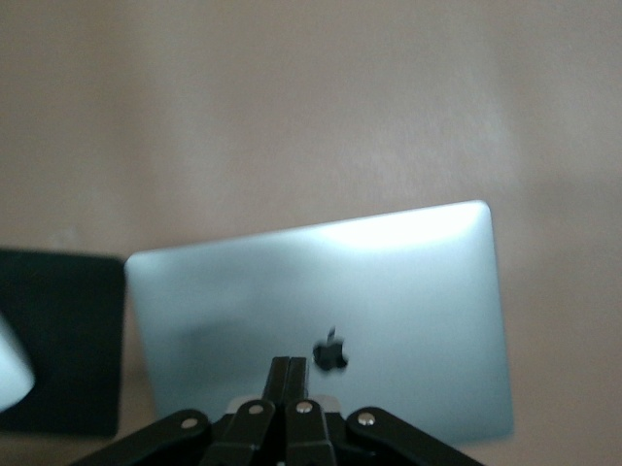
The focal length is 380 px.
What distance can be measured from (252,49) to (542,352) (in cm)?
36.1

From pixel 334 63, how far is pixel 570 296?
286 mm

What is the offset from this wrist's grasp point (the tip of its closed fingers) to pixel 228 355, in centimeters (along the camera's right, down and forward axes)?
(-6.1, 3.7, 15.1)

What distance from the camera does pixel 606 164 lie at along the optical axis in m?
0.321

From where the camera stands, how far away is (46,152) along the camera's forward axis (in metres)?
0.303

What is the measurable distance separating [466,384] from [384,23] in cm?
31.4

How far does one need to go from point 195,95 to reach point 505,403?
37.4cm

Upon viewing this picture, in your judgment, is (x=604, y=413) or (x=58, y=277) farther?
(x=604, y=413)

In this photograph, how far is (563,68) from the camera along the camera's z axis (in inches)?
12.34

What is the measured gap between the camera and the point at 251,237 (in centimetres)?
30.9

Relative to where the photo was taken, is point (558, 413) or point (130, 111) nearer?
point (130, 111)

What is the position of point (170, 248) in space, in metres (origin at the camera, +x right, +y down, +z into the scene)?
(-0.119, 0.009, 0.312)

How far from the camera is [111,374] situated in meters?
0.318

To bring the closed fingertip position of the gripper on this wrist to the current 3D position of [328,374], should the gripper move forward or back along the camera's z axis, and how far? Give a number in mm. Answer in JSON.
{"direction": "forward", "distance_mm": 156}

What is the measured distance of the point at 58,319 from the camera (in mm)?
313

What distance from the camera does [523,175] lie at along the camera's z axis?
12.55 inches

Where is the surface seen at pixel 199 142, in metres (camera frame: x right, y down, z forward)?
(-0.093, -0.078, 0.307)

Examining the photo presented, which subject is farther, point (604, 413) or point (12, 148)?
point (604, 413)

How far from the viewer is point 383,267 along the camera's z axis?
31.5cm

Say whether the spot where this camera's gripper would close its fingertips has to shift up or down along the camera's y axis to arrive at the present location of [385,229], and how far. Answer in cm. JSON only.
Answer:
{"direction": "up", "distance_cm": 6.9}

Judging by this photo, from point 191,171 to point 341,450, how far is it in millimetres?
256

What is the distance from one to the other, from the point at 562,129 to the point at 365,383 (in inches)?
10.78

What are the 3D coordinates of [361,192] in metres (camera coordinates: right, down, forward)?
(0.039, -0.037, 0.315)

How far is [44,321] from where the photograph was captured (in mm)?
312

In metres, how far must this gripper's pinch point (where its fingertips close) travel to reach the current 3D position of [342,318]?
0.156
